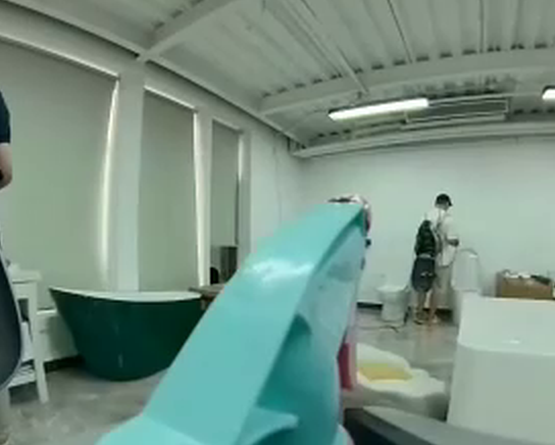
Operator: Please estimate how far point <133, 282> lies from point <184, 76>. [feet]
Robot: about 7.6ft
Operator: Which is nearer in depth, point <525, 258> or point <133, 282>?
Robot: point <133, 282>
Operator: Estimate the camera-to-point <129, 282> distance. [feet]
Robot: about 8.3ft
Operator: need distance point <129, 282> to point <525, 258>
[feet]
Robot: about 15.6ft
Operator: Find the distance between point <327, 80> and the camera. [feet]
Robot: about 11.6ft
